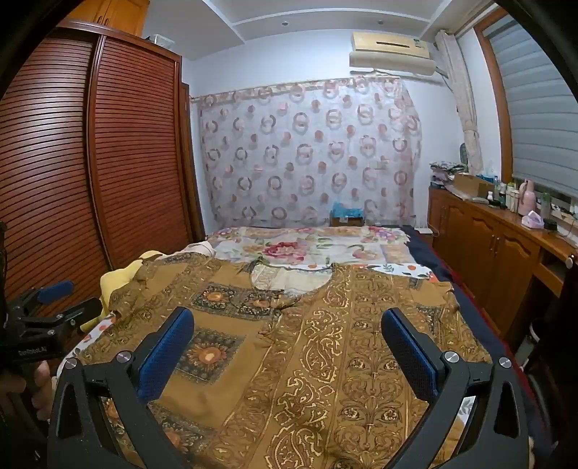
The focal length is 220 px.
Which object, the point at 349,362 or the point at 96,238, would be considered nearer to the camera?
the point at 349,362

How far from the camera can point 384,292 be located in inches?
15.36

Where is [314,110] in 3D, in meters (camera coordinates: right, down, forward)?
(0.262, -1.313, 1.883)

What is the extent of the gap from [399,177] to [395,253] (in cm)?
119.7

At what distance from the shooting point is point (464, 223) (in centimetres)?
137.2

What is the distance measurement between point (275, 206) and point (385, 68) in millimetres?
1889

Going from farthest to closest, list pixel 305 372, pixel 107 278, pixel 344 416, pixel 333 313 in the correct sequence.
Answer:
1. pixel 107 278
2. pixel 333 313
3. pixel 305 372
4. pixel 344 416

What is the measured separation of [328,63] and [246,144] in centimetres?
122.2

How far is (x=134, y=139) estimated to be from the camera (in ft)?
2.838

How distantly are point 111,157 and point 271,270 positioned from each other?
36.83 inches

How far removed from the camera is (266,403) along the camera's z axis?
0.203 m

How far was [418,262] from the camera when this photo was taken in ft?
3.404

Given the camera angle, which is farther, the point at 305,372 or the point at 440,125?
the point at 440,125

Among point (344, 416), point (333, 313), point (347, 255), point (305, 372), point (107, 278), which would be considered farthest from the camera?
point (347, 255)

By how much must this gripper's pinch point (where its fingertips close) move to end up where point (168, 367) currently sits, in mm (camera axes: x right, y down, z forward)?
(-50, 13, -56)

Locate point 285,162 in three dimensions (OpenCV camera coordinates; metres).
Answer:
(-0.025, -0.829, 2.115)

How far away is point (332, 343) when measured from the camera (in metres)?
0.291

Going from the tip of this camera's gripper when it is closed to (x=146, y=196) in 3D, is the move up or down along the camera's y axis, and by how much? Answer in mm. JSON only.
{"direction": "up", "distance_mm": 306}

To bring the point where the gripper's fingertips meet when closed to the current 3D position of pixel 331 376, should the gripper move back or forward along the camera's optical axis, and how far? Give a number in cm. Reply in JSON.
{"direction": "forward", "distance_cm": 10.8}

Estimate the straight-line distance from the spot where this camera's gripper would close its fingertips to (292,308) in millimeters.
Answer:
254

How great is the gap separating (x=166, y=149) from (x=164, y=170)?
13.5 cm

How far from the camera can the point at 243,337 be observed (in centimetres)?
31.5

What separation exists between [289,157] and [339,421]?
219.2 centimetres

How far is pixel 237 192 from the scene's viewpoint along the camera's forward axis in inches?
90.24

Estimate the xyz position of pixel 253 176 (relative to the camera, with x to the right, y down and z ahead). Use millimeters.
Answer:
(-355, -715, 2206)

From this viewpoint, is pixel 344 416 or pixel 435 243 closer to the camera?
pixel 344 416

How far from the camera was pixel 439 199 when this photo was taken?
179.4cm
